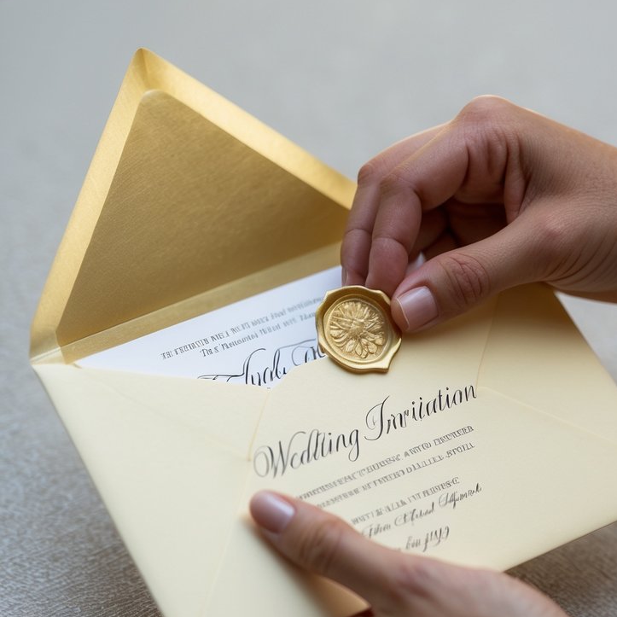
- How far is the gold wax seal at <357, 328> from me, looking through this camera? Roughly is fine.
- ~21 inches
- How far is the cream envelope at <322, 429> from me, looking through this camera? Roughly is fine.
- ~20 inches
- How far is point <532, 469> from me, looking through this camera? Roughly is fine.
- ~20 inches
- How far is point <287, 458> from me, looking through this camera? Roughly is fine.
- ~19 inches
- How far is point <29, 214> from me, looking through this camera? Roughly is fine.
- ~28 inches
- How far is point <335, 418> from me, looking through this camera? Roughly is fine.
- ~20 inches
